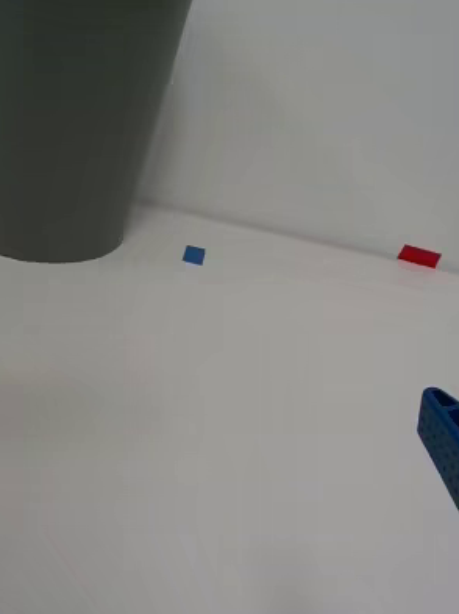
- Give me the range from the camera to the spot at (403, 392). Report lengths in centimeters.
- 45.5 cm
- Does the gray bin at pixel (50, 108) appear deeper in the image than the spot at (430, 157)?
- no
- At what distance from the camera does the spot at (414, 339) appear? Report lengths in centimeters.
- 53.4 cm
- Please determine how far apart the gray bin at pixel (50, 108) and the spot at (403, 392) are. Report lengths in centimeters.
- 32.5 cm
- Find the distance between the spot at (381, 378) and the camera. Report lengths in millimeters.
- 466 mm
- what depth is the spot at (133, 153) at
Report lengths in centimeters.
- 48.9 cm
